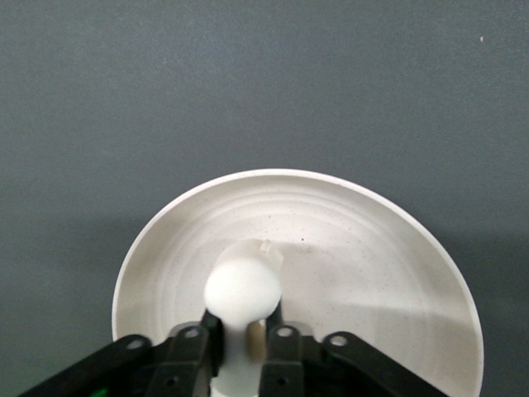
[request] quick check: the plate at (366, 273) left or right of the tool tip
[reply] Right.
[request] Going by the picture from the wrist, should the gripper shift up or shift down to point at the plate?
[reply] Up.
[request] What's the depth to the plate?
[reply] Roughly 177 millimeters.
